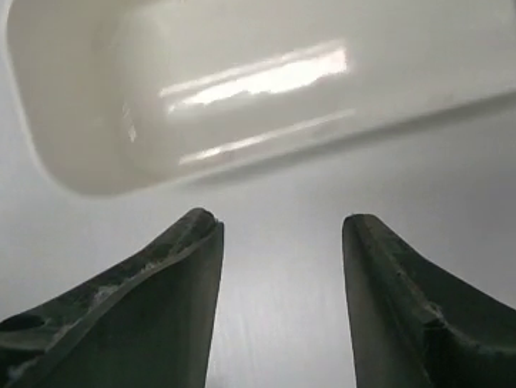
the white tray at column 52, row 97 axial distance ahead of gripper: 0.117m
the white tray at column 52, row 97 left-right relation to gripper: left
